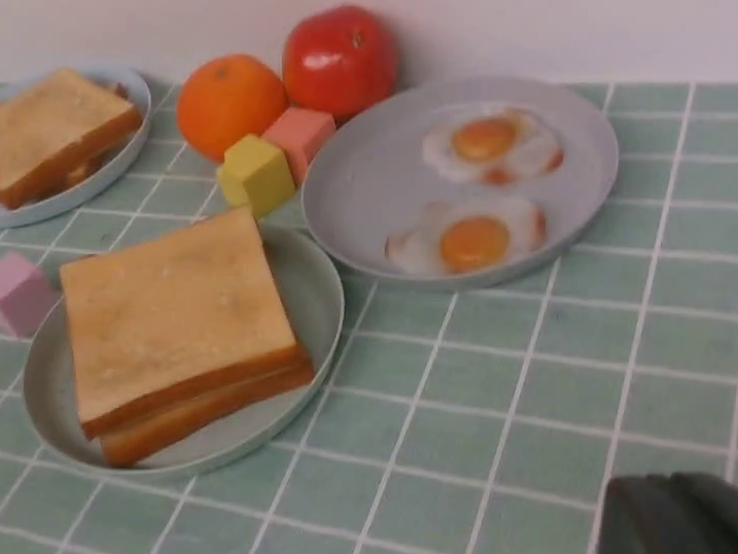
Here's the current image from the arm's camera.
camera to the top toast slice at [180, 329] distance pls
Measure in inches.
19.3

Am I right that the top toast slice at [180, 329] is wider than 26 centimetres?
nope

